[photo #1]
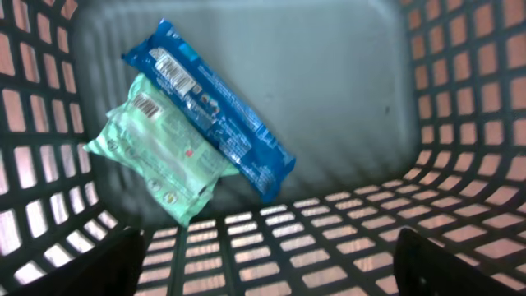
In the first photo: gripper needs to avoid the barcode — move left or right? right
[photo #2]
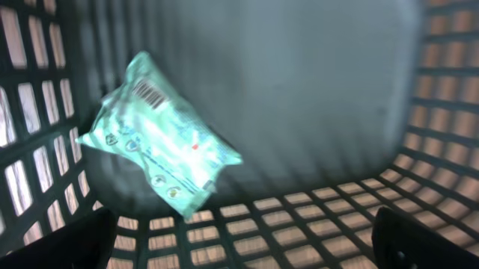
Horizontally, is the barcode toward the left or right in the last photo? left
